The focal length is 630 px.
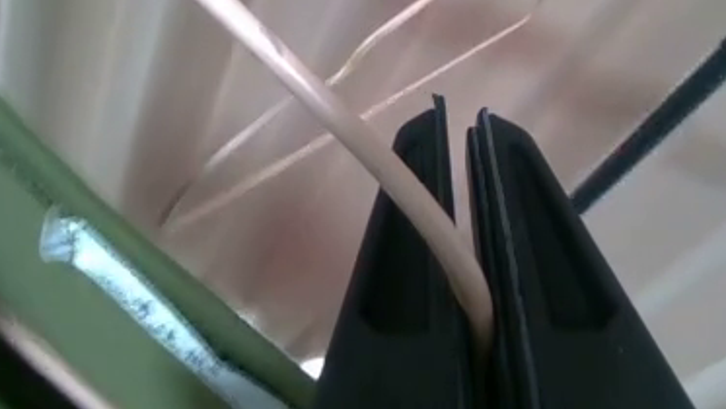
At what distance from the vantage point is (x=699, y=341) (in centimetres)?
92.8

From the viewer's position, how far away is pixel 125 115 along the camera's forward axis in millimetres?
882

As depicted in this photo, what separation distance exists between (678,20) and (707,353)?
0.537 meters

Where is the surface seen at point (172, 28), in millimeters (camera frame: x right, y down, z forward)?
(-228, -213, 768)

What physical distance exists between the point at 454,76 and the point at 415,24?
0.276 ft

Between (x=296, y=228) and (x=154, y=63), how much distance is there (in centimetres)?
33.8

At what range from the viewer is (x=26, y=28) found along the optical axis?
780 millimetres

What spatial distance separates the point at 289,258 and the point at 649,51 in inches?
24.56

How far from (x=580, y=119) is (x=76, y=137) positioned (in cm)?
70.0

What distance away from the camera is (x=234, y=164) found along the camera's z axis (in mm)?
937

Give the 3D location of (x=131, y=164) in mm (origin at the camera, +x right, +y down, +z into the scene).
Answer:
(-338, -60, 958)

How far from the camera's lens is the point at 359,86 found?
0.800 meters

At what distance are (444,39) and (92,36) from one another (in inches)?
16.98

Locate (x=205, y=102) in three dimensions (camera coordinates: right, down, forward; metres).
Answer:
(-0.207, -0.136, 0.850)

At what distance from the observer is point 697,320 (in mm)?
909

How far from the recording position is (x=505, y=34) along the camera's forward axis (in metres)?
0.711

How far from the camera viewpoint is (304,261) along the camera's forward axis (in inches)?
41.04

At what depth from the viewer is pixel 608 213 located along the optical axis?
2.879ft
